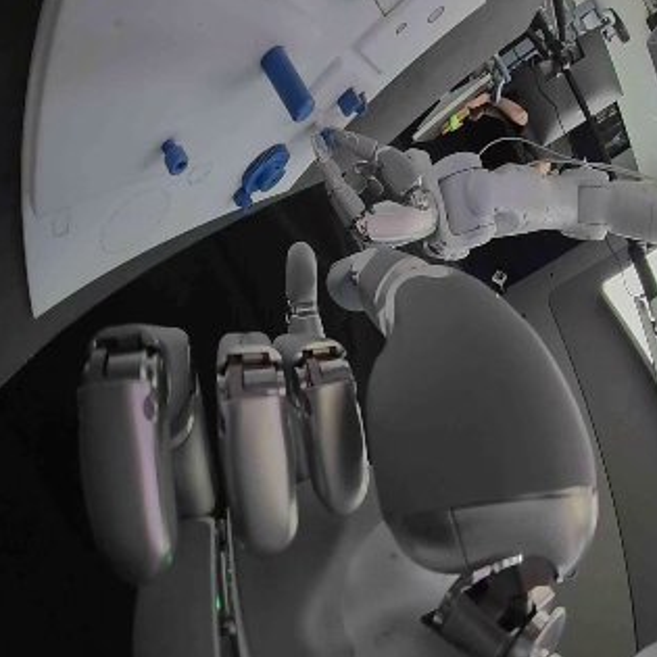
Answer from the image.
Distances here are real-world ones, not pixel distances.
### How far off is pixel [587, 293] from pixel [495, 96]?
approximately 1.843 m

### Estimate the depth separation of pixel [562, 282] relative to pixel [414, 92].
approximately 1.776 m

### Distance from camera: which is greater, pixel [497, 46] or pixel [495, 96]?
pixel [495, 96]

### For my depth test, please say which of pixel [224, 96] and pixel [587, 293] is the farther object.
pixel [587, 293]

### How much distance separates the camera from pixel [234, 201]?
approximately 0.327 m

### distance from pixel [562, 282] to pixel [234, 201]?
approximately 3.168 m

